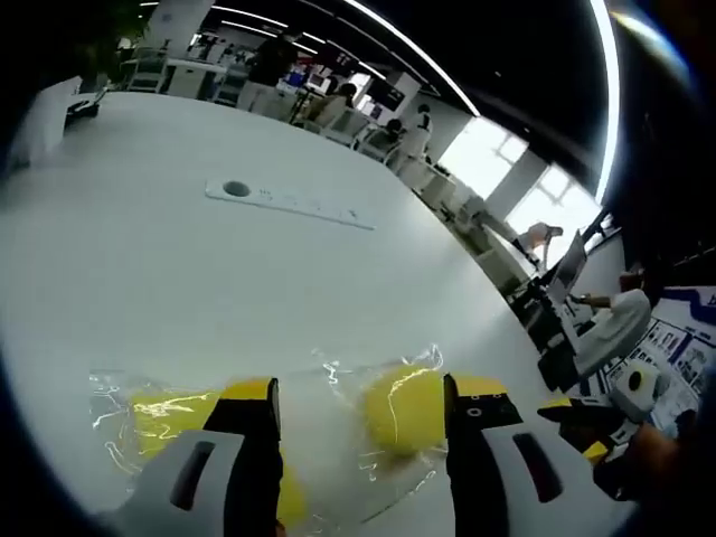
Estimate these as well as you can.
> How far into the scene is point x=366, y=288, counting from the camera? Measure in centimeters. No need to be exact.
30 cm
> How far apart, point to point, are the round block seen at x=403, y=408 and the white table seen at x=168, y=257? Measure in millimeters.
234 mm
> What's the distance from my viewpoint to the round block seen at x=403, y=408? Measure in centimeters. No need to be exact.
15 cm
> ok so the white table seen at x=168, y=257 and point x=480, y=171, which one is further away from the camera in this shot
point x=480, y=171
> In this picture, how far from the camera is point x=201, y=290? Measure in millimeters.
166 mm
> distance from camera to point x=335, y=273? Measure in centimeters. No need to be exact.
28 cm
